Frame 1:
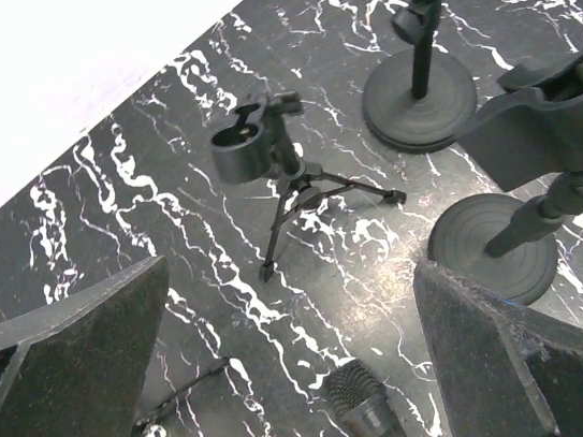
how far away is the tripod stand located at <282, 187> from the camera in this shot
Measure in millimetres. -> 347
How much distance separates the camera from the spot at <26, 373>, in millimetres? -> 72
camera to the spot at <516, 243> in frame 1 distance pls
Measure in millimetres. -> 297
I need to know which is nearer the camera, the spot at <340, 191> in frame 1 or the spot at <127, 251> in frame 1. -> spot at <340, 191> in frame 1
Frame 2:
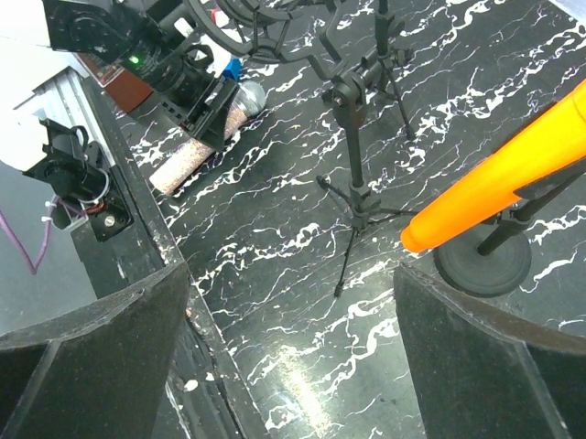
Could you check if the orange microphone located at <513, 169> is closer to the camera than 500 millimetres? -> Yep.
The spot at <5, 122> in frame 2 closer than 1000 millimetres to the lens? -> Yep.
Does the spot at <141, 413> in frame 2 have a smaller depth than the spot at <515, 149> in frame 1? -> Yep.
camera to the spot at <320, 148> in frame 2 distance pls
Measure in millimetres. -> 567
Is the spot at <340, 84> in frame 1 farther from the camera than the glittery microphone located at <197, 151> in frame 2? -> Nope.
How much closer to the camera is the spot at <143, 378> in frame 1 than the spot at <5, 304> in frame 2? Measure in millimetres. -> 477
